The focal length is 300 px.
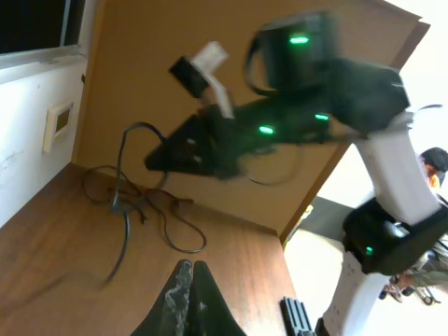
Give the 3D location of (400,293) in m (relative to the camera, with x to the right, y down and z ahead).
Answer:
(1.571, 1.121, 2.823)

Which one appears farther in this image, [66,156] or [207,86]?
[66,156]

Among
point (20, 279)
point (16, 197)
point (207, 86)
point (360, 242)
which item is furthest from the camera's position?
point (16, 197)

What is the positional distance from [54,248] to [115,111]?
473 millimetres

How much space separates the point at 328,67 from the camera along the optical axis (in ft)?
1.021

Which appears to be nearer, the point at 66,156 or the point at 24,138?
the point at 24,138

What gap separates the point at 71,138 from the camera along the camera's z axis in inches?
37.92

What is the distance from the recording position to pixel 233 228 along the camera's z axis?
1072 millimetres

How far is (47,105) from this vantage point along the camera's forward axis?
0.711 metres

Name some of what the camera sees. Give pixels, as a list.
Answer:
- cables (125, 177)

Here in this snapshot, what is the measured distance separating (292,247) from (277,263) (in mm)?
1940

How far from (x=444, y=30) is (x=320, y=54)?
104.30 inches

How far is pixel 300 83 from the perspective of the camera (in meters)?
0.305

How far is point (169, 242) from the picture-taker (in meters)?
0.872

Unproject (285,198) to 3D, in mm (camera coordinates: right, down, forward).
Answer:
(220, 113, 1113)

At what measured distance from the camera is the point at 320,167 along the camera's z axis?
105.2 centimetres

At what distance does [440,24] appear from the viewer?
7.528 feet

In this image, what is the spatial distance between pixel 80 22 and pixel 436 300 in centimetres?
358.0
